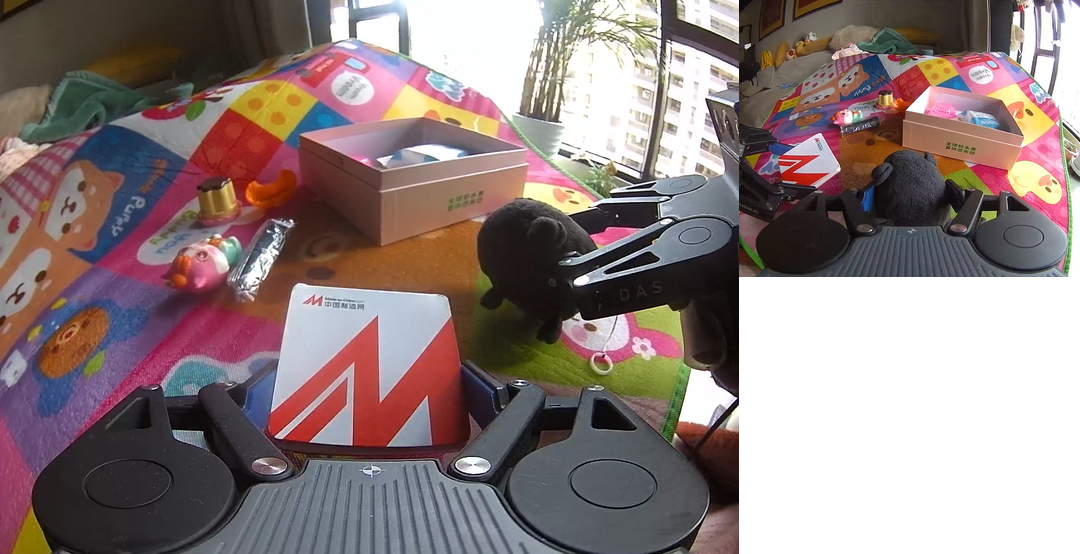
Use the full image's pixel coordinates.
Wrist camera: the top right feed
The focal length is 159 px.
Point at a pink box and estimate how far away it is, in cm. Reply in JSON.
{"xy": [960, 145], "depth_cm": 24.4}
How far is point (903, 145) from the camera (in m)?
0.280
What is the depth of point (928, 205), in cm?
10.3
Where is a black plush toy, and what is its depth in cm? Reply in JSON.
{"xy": [909, 187], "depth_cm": 10.5}
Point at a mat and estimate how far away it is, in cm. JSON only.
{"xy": [983, 177], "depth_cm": 22.9}
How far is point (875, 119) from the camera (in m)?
0.328
